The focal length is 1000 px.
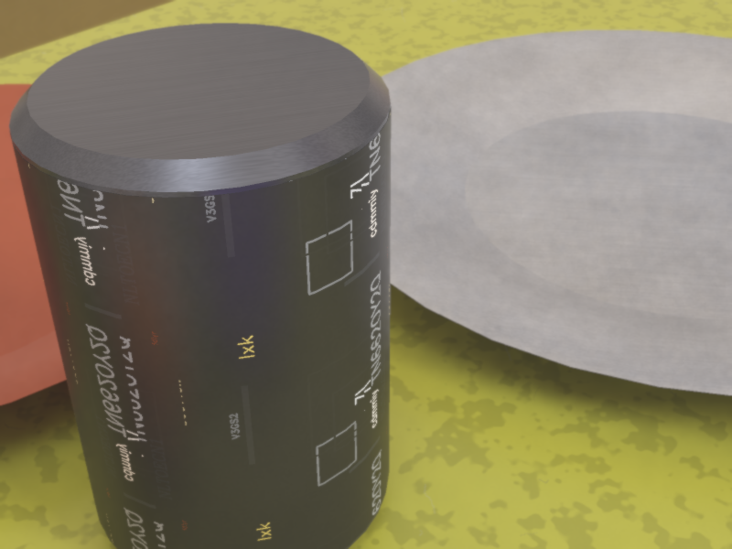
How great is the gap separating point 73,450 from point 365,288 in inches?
4.42

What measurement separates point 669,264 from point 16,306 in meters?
0.212

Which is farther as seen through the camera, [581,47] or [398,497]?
[581,47]

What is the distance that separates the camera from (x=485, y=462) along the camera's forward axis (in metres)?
0.262

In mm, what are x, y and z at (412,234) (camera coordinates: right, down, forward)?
(15, -13, 332)

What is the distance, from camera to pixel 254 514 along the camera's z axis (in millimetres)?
211

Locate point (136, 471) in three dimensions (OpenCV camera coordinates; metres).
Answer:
(-0.048, 0.041, 0.208)

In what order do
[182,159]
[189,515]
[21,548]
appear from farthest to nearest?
[21,548]
[189,515]
[182,159]

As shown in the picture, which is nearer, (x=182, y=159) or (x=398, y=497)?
(x=182, y=159)

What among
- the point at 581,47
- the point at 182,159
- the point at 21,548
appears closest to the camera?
the point at 182,159

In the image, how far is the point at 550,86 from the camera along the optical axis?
440 millimetres

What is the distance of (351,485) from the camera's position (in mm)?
223

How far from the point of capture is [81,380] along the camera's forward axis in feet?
0.669

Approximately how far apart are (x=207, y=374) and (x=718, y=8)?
1.496 ft

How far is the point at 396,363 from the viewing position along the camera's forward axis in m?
0.296

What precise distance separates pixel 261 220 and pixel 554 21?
40.2cm

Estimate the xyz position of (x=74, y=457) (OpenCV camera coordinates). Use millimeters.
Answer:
(-77, 49, 265)

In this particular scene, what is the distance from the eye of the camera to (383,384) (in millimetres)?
225

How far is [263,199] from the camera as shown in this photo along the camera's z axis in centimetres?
17.1

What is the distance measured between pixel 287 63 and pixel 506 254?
0.504ft

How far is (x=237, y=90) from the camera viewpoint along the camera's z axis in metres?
0.192

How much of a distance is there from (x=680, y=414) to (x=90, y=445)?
15.9cm
